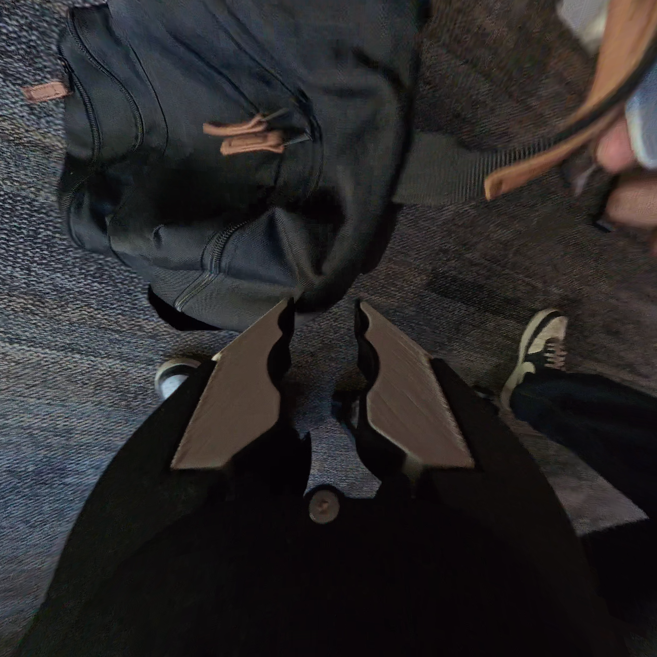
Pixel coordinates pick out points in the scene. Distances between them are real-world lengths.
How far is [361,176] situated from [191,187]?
16.0cm

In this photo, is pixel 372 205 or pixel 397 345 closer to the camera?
pixel 397 345

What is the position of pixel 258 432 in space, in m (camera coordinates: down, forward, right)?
(0.026, 0.069, -0.018)

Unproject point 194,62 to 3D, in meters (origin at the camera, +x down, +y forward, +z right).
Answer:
(-0.169, 0.176, -0.085)

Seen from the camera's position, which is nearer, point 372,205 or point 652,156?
point 652,156

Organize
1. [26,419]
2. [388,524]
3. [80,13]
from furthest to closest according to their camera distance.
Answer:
[26,419] → [80,13] → [388,524]

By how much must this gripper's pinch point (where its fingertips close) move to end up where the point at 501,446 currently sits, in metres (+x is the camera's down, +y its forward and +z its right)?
(0.043, -0.086, 0.042)

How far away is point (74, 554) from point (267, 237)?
128mm

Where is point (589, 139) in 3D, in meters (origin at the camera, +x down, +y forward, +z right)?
(-0.064, 0.093, 0.089)

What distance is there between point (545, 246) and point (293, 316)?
0.841 meters

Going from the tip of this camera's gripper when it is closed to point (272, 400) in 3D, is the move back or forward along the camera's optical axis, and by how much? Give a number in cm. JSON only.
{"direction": "back", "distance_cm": 7.5}

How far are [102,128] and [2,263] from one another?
33.9 cm

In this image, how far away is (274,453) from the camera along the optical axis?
7.0 cm

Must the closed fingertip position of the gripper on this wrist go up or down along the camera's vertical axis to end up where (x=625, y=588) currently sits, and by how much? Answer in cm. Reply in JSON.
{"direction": "down", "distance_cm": 29.4}

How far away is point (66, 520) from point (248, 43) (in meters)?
0.803

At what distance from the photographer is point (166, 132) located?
0.756 feet

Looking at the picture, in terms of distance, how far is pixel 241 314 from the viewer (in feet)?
0.615

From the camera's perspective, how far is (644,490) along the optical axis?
40.3 centimetres

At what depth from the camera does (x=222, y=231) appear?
0.171 metres

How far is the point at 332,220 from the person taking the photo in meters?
0.147

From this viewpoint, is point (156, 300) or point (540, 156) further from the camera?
point (156, 300)

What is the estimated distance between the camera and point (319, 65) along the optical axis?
0.457 feet

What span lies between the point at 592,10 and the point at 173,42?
25.7 centimetres

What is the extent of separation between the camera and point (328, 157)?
15.3 centimetres

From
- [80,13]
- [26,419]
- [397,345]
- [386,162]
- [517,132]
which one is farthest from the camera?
[517,132]

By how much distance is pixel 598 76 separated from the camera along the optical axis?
89 millimetres

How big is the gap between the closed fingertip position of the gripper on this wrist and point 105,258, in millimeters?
497
